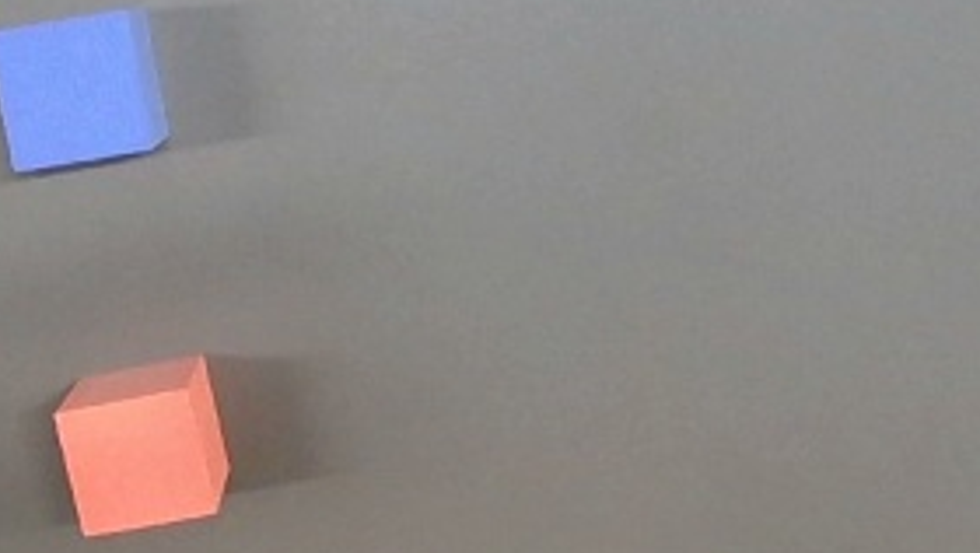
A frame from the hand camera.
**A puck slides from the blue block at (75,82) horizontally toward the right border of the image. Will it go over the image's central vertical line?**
Yes

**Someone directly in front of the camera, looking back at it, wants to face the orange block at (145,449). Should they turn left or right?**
Right

